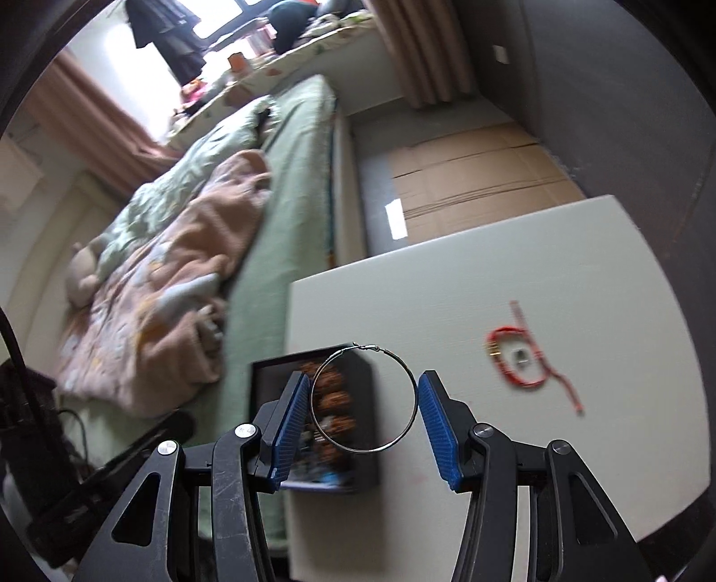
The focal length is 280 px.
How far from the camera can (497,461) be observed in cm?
6.1

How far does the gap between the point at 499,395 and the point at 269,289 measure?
31.5cm

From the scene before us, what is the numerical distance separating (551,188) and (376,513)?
1.049 metres

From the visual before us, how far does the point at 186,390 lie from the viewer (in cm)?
31.8

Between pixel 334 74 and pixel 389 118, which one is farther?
pixel 389 118

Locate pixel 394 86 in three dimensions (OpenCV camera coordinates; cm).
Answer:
(18.9, -129.2, 121.8)

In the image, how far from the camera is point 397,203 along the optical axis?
0.998 meters

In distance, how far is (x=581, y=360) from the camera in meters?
0.179

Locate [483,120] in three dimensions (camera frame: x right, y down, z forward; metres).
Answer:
(0.612, -0.946, 1.052)

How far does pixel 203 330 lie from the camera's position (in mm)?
327

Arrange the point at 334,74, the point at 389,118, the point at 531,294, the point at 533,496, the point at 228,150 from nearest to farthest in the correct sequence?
the point at 533,496 → the point at 531,294 → the point at 228,150 → the point at 334,74 → the point at 389,118

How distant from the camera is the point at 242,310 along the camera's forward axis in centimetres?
37.5

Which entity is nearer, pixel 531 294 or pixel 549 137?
pixel 531 294

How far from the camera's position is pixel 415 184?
1006 mm

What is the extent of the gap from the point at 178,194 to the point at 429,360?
2.900ft

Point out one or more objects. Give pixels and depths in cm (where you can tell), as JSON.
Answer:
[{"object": "white table", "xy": [492, 269], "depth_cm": 25.3}, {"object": "hoop earring", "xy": [365, 399]}, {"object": "red cord bracelet", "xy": [519, 358]}]

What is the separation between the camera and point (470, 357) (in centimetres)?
22.7

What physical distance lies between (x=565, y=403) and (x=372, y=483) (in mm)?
171
